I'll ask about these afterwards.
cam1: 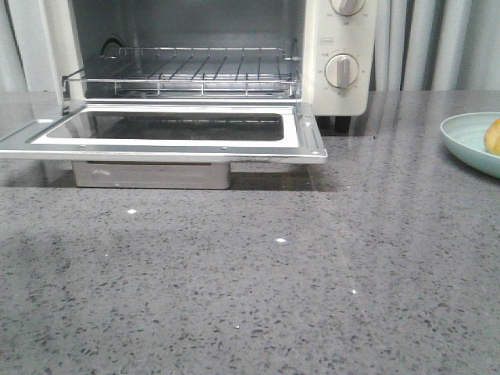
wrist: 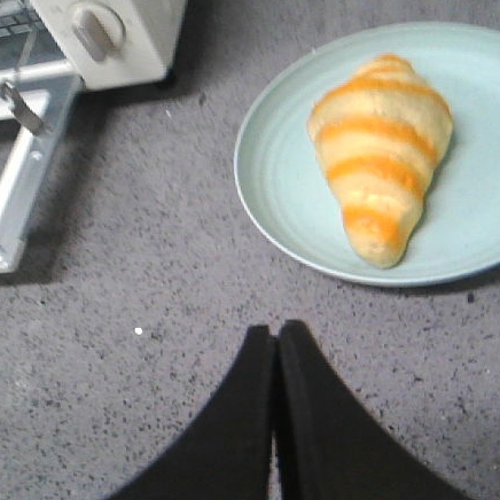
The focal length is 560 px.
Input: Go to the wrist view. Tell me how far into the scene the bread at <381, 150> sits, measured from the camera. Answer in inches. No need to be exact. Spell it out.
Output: Twelve inches
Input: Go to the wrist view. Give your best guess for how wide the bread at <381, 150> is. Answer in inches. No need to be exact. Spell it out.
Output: Three inches
